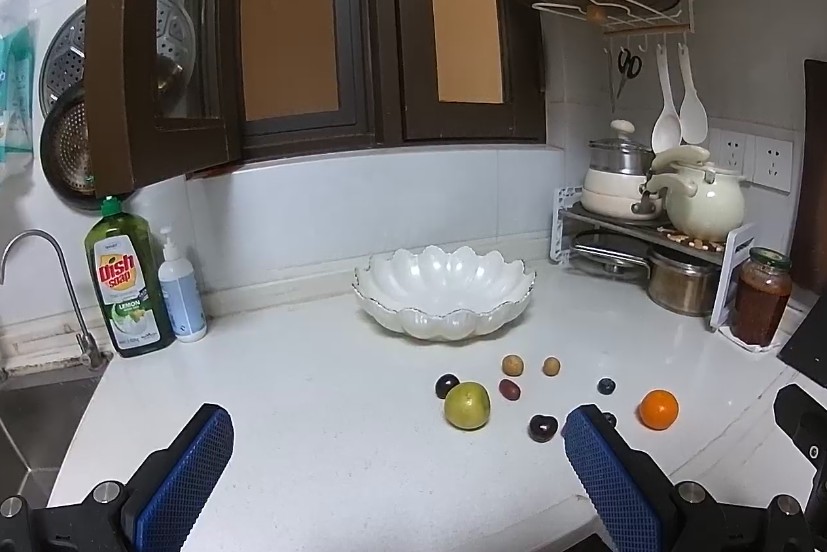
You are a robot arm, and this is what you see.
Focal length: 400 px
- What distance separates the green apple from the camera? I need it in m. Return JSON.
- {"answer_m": 0.380}
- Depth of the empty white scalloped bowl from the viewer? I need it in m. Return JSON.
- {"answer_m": 0.718}
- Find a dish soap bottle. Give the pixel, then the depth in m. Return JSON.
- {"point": [126, 284], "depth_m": 0.508}
